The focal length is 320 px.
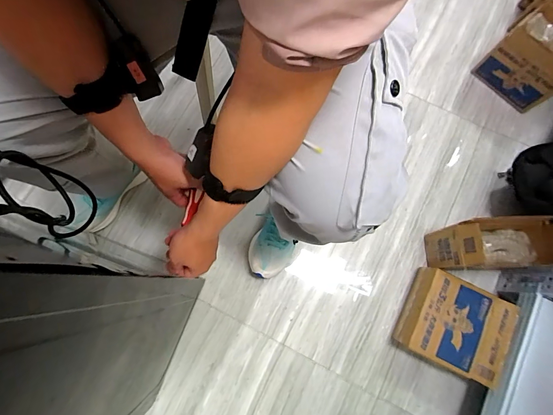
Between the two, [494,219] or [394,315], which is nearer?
[494,219]

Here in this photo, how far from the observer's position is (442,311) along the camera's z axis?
0.751 metres

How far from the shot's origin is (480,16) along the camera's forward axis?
44.29 inches

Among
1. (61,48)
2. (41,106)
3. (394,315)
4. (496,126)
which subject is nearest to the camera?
(61,48)

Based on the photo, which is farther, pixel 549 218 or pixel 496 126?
pixel 496 126

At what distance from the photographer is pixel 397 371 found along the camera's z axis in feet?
2.644

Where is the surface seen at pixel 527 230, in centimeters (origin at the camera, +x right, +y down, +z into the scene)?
(60.0, 5.4, 80.6)

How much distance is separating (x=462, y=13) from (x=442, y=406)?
122.5 centimetres

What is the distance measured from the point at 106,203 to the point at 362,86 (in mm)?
726

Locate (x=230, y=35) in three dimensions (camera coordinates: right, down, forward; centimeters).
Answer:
(-6.2, -22.7, 41.7)

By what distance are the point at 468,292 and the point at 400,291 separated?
0.156 m

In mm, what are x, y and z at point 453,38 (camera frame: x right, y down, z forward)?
(580, -560, 1091)

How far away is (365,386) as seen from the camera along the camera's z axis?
0.800m

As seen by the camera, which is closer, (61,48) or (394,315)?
(61,48)

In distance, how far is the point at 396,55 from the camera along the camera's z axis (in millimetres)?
330

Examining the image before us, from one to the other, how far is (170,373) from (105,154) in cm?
54.9

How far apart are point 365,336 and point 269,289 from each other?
0.880ft

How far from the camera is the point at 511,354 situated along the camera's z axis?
725 mm

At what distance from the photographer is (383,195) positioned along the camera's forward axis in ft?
1.107

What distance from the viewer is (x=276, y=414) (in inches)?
30.90

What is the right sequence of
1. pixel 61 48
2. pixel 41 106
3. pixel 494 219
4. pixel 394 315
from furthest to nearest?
pixel 394 315, pixel 494 219, pixel 41 106, pixel 61 48

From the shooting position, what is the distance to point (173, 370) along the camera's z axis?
77.7 centimetres

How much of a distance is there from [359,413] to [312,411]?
11.4 centimetres
